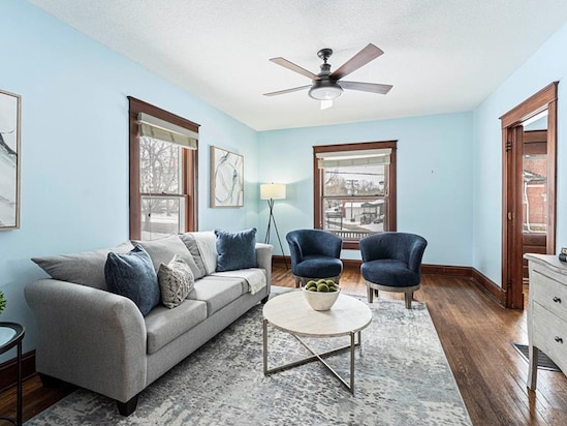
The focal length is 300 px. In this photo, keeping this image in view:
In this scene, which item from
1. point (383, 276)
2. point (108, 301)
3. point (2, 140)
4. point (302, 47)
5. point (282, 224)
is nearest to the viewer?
point (108, 301)

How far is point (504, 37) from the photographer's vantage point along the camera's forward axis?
2552mm

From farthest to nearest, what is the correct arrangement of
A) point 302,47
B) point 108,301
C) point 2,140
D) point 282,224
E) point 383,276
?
point 282,224 > point 383,276 > point 302,47 > point 2,140 > point 108,301

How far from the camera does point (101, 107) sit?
274 cm

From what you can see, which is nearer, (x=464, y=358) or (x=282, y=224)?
(x=464, y=358)

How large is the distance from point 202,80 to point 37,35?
60.8 inches

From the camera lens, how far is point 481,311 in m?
3.28

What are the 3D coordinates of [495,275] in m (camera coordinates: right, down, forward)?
(2.76, 0.81, 3.81)

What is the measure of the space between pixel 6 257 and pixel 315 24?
279cm

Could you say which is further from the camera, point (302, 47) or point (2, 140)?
point (302, 47)

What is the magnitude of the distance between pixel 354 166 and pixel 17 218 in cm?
464

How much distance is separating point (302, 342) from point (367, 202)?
11.4ft

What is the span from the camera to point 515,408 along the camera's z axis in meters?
1.74

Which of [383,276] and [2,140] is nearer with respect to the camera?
[2,140]

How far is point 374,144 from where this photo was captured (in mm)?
5186

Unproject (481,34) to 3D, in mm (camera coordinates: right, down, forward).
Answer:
(1687, -1512, 2503)

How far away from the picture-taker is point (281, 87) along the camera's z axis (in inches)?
145

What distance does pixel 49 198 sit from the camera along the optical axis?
2309 mm

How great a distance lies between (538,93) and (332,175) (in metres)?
3.21

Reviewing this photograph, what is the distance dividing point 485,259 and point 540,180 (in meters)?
2.01

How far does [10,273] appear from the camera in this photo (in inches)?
81.3

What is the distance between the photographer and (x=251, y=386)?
198 centimetres

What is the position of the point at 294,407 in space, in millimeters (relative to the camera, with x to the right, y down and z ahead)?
(70, 1160, 1769)
